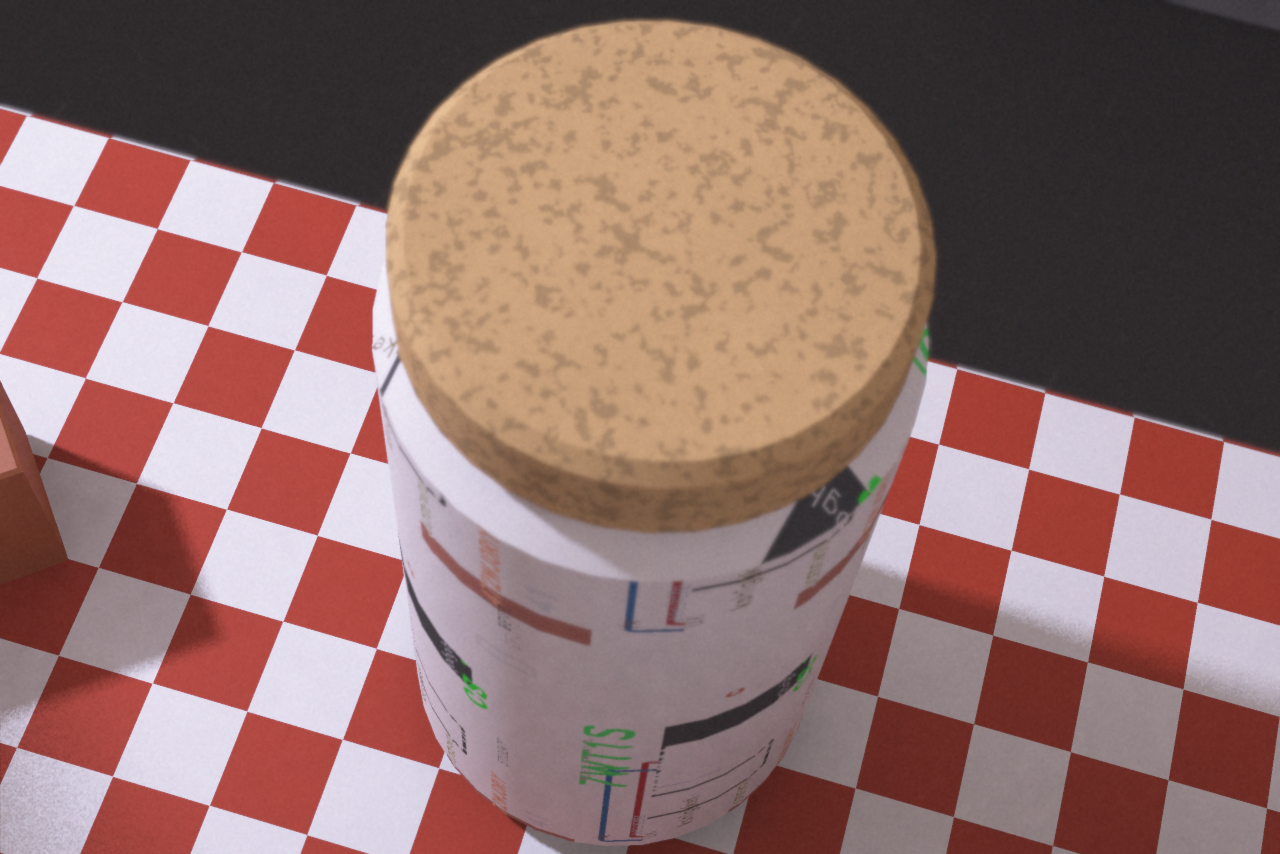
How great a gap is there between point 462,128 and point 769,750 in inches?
4.68

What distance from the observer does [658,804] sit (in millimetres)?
286

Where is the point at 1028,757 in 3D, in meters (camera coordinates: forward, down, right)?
(0.321, 0.054, 0.063)

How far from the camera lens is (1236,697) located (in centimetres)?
32.7

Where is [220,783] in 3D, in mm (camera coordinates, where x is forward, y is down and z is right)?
(312, 56, -66)

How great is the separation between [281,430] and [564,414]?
0.15 metres

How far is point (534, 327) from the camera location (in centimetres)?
20.1

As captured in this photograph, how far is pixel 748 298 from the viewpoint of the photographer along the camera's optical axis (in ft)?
0.67

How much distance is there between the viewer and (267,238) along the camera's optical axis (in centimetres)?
35.8

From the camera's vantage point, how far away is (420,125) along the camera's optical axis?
144.3 cm

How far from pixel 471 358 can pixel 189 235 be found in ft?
0.57

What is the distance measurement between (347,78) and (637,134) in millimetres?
1284

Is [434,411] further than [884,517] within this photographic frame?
No

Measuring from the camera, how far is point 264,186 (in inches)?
14.31

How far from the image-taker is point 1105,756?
32.1 cm

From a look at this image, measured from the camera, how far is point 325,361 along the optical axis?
347mm

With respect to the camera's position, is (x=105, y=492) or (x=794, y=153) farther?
(x=105, y=492)

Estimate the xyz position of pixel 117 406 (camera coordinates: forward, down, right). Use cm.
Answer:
(34.1, -0.4, -9.0)

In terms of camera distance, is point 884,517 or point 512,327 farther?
point 884,517

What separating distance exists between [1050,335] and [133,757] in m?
1.14

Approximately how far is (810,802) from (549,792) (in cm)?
5.1
